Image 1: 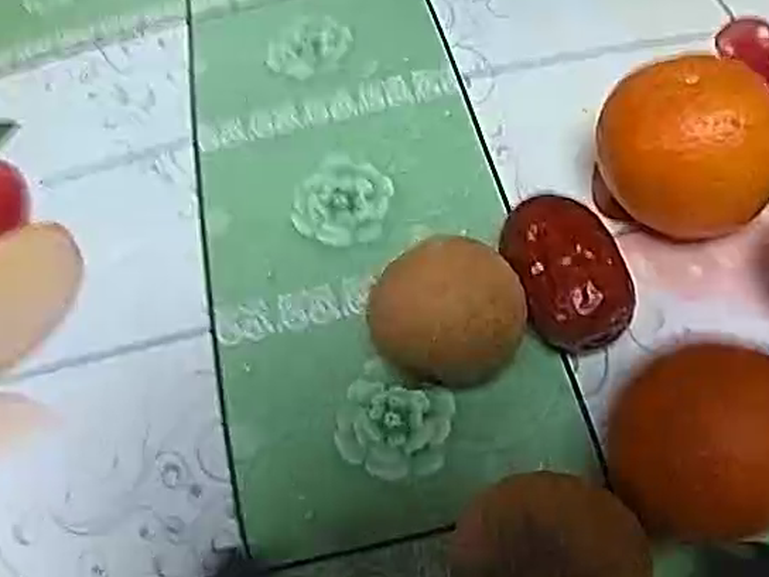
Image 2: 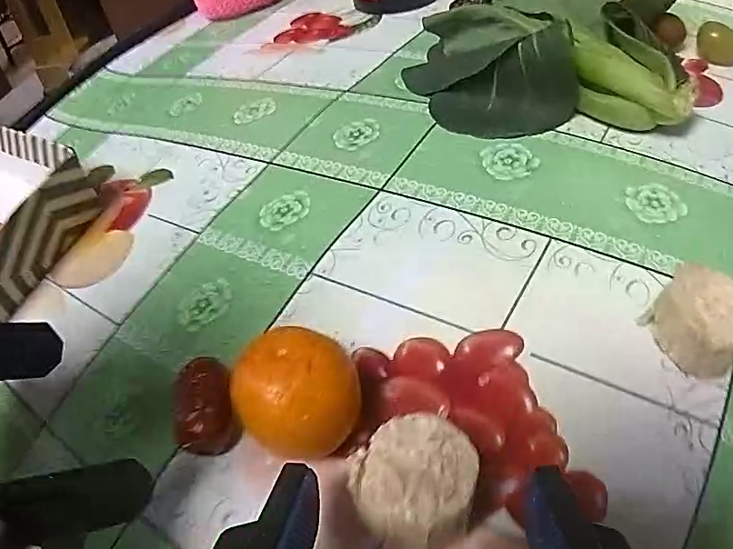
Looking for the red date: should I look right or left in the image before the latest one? right
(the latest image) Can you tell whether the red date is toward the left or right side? left
